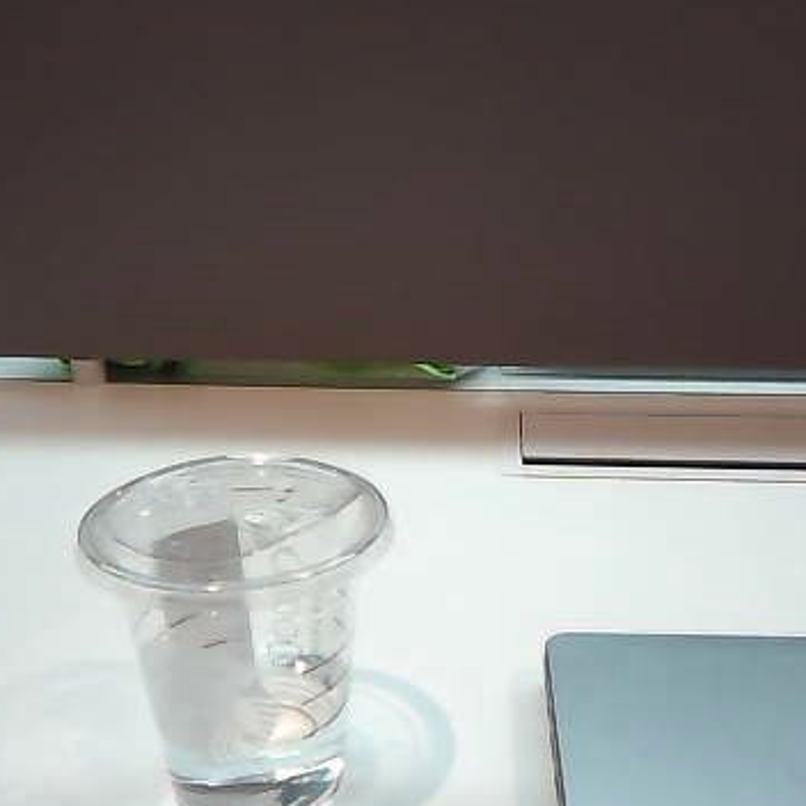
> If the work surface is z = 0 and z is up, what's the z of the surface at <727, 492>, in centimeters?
approx. 0.0 centimetres
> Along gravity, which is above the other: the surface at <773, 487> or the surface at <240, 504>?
the surface at <240, 504>
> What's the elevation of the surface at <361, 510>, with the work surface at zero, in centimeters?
approx. 10.6 centimetres
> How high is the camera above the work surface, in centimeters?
approx. 24.6 centimetres
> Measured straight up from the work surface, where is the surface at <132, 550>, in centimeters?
approx. 10.4 centimetres
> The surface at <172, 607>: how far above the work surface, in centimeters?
approx. 9.3 centimetres
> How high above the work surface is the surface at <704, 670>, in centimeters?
approx. 2.2 centimetres
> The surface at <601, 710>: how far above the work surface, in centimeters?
approx. 2.2 centimetres
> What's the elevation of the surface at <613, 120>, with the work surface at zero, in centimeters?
approx. 18.3 centimetres
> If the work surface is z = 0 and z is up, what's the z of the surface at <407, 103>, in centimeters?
approx. 19.2 centimetres
